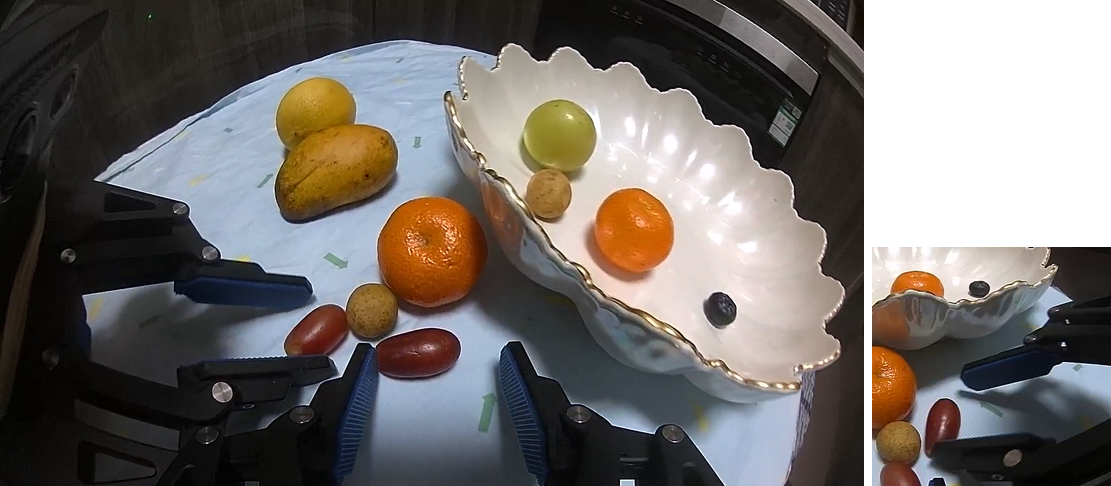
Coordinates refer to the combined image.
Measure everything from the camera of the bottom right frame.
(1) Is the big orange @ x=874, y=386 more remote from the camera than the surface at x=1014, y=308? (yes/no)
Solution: No
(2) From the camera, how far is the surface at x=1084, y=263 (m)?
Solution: 0.950 m
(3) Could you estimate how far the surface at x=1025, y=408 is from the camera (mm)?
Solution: 170 mm
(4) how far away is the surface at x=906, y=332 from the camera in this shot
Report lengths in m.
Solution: 0.144 m
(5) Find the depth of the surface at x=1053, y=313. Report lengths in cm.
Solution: 15.4 cm
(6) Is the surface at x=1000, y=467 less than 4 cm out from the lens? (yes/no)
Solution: No
